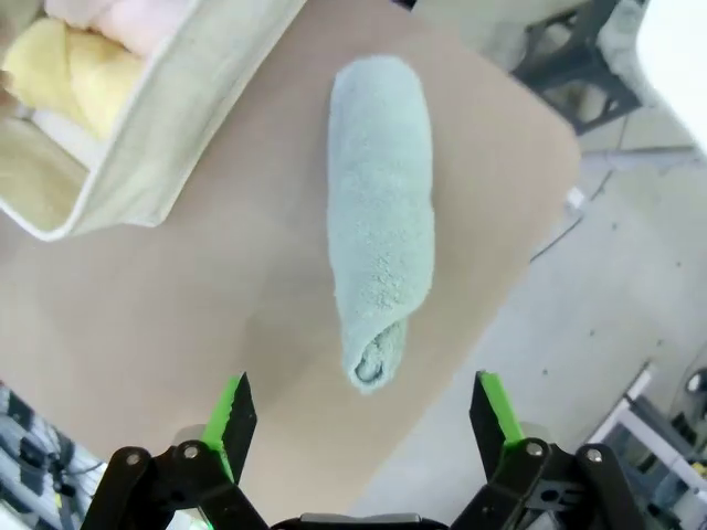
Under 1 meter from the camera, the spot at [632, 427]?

No.

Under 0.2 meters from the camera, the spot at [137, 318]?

No.

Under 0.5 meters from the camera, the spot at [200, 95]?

Yes.

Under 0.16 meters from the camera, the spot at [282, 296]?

No.

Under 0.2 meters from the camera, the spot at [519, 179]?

No.

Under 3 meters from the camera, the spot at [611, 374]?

Yes.

